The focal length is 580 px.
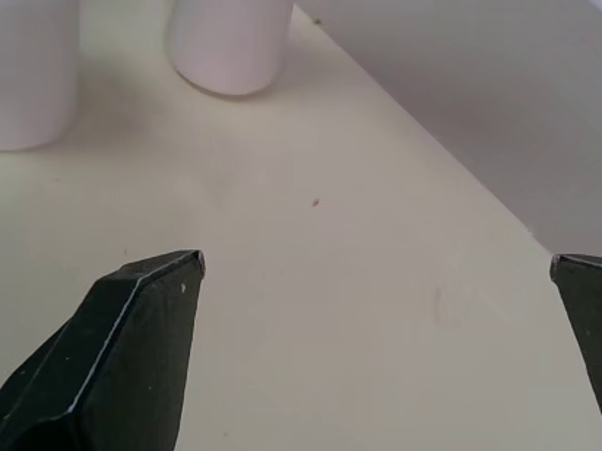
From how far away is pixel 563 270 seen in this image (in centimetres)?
9.7

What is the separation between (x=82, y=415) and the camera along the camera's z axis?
2.36 inches

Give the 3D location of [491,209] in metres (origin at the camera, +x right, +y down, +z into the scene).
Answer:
(0.149, -0.013, 0.442)

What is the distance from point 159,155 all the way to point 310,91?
0.456 ft

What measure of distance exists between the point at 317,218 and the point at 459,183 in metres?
0.13

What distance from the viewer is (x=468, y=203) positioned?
1.432 feet

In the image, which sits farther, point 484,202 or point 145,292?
point 484,202

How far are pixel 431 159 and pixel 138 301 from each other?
401 millimetres

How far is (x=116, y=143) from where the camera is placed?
0.36 m

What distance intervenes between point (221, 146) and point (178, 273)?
0.30 meters

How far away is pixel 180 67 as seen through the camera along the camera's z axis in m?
0.39

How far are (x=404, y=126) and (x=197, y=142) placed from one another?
0.17 m

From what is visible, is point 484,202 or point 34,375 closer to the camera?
point 34,375

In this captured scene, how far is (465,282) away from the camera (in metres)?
0.39

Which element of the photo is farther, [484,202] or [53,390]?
[484,202]

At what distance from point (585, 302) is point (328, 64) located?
408 mm

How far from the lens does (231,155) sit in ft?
1.26

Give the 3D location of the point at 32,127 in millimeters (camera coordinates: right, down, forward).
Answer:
(-146, -53, 319)

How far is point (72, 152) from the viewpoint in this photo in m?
0.34

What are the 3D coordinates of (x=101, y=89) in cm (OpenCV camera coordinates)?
(-12.8, -8.8, 37.6)

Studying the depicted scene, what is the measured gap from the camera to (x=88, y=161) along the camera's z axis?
0.34 meters
